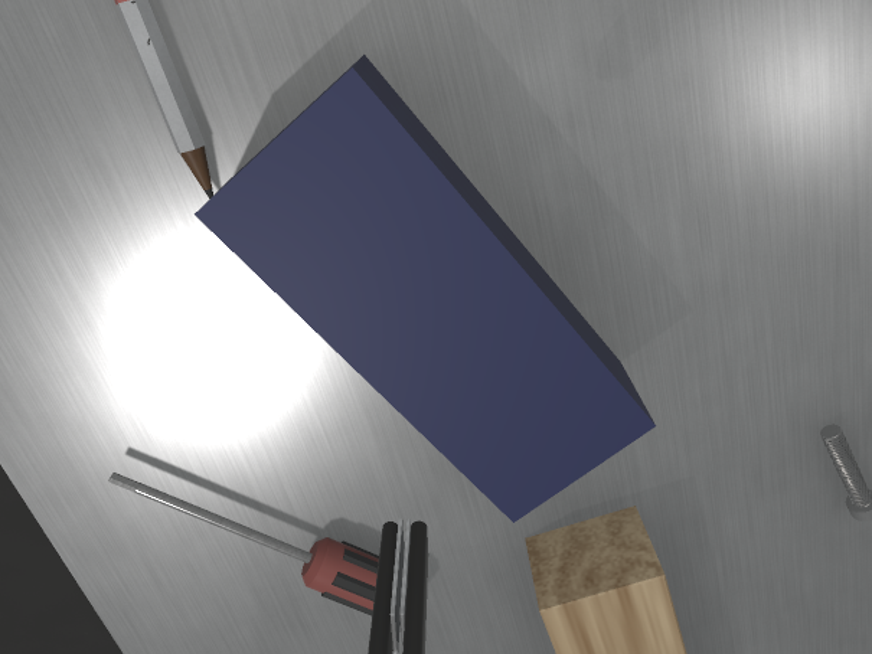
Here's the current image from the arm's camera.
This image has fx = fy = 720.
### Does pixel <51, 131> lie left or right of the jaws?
Left.

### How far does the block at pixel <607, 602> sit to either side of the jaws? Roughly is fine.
7 cm to the right.

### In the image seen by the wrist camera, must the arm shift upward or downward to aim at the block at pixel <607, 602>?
Down.

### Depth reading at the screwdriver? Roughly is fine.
28 cm.

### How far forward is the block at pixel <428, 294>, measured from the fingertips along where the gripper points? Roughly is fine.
8 cm.

